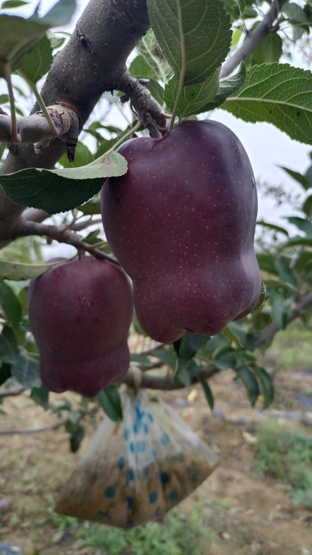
> Guess how far the apple at x=185, y=228 is from the lens. Report lengths in cm.
The distance from the camera to the apple at x=185, y=228 is 26.0 cm.
> Where along the depth axis is point x=70, y=347, counting from the camera, in cm?
From the viewpoint of this photo, point x=70, y=347 is 38.9 cm away.
> Distance of the apple at x=185, y=228 relative to point x=70, y=347, in cm?
The distance separating point x=70, y=347 and the apple at x=185, y=228 is roughly 16.0 cm.
> I want to know how far point x=85, y=64 is from point x=283, y=93. Report lengths in cm.
The direct distance between point x=85, y=64 and point x=283, y=93 works out to 9.5 cm.
> please estimate depth for point x=118, y=230
Report lengths in cm.
The picture puts point x=118, y=230 at a depth of 27.4 cm.
> In this picture, how far from the camera is point x=85, y=64, in cm?
Point x=85, y=64 is at a depth of 26.9 cm.
> Range to point x=283, y=93, in cm?
From the viewpoint of this photo, point x=283, y=93 is 29.2 cm away.
